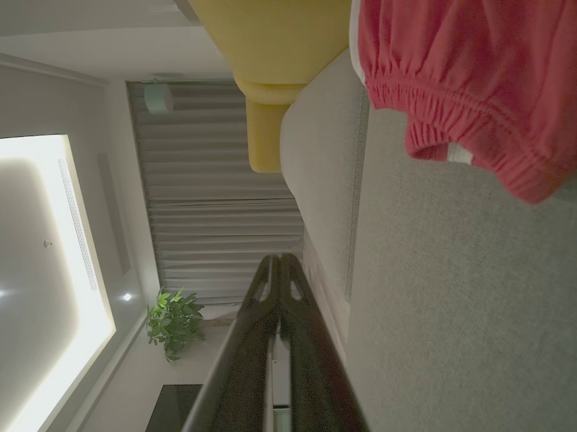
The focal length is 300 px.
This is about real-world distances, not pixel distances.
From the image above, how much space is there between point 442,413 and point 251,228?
3718 mm

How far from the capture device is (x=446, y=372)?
191 millimetres

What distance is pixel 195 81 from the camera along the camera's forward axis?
3.384 m

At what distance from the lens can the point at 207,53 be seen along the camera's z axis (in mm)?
2143

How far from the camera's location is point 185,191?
12.141 ft

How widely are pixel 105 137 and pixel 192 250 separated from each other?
1.653 metres

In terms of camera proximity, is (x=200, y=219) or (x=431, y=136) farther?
(x=200, y=219)

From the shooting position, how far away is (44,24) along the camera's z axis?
5.147 feet

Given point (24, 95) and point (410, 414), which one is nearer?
point (410, 414)

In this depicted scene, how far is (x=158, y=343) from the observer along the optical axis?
3.290 meters

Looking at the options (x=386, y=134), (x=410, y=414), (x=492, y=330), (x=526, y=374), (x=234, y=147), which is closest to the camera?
(x=526, y=374)

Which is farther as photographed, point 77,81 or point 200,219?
point 200,219

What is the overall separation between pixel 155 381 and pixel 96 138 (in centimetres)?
260.9

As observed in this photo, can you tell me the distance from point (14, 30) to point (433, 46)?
2.329 m

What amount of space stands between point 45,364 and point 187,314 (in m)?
1.514

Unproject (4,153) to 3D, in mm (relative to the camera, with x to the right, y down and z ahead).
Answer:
(-1864, -414, 1851)

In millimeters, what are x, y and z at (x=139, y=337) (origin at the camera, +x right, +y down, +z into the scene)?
(-1810, 1478, 3410)

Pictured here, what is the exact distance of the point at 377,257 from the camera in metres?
0.311

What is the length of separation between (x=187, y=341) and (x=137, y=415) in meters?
0.942

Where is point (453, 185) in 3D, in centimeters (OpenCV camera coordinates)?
(10.4, -1.9, 19.2)

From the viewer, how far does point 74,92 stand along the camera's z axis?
109.37 inches

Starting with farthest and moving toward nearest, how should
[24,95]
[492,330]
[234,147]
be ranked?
[234,147] > [24,95] > [492,330]

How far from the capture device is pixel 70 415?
219.9 centimetres
